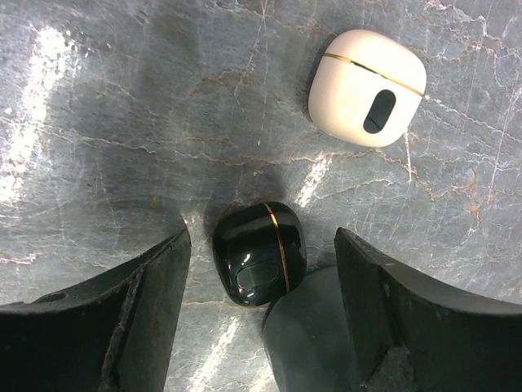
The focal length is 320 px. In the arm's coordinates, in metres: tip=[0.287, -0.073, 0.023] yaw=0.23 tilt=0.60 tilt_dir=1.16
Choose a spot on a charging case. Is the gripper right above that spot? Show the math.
Charging case: at (369, 85)
Where the gripper would land: (262, 237)
Error right in the picture ≈ 0.042 m
Error up in the picture ≈ 0.067 m
Picture right, in the arm's axes = (cos(yaw), sin(yaw)) = (cos(0.23), sin(0.23)) = (0.974, 0.228)
Picture up, in the arm's axes = (-sin(yaw), cos(yaw)) = (-0.228, 0.974)
Move = error right × picture right + error up × picture up = 0.042 × (0.974, 0.228) + 0.067 × (-0.228, 0.974) = (0.026, 0.075) m
Goal = tip + move = (0.287, -0.073) + (0.026, 0.075) = (0.313, 0.002) m
Length of the move = √(0.026² + 0.075²) = 0.079 m
Lined up (within 0.02 m)? 0.079 ≥ 0.02, so no
